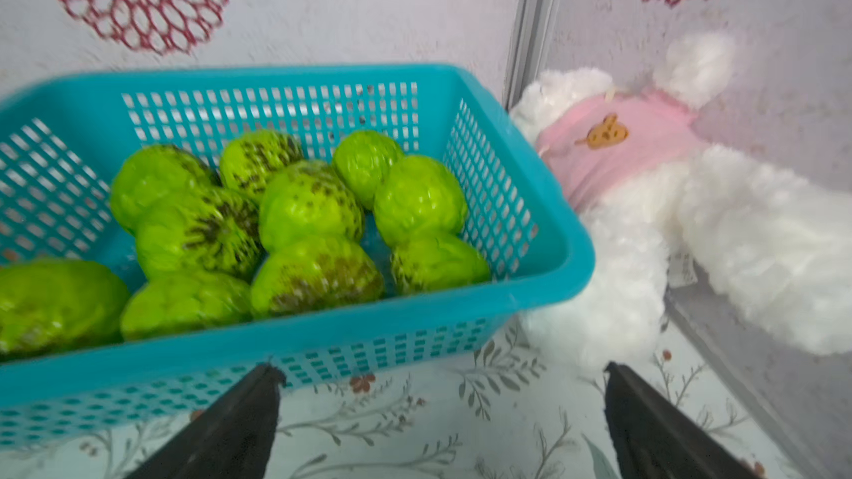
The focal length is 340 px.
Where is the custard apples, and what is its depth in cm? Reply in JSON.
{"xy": [304, 207], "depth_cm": 22.9}
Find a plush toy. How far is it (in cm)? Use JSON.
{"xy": [746, 233], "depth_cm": 16.3}
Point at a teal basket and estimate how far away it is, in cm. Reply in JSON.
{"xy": [278, 74], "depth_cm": 30.9}
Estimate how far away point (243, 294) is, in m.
0.199
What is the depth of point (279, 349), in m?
0.118
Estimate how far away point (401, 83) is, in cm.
33.5
